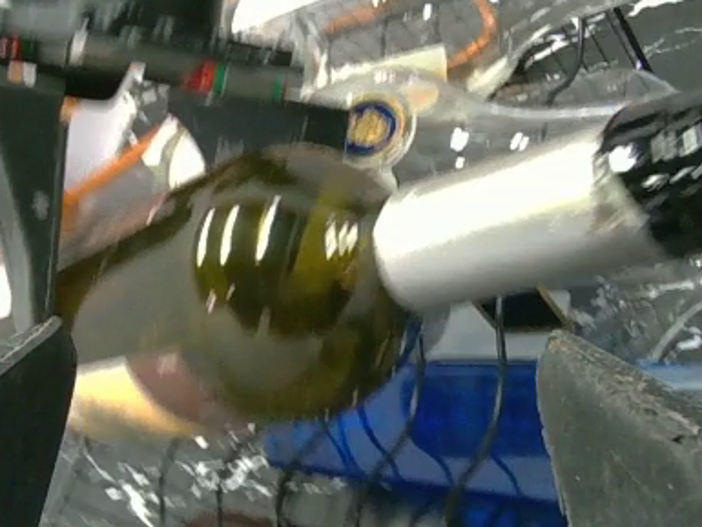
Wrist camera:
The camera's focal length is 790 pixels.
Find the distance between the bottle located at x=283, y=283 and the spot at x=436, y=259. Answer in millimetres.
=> ~37 millimeters.
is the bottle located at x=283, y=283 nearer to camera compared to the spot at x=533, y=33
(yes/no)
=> Yes.
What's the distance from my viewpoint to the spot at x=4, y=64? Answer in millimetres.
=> ~237 millimeters.
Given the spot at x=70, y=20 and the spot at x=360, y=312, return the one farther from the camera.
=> The spot at x=70, y=20.
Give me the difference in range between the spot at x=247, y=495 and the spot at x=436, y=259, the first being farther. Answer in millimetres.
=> ~333 millimeters.
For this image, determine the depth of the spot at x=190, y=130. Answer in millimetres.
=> ~308 millimeters.
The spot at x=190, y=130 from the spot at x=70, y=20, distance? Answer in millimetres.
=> ~76 millimeters.
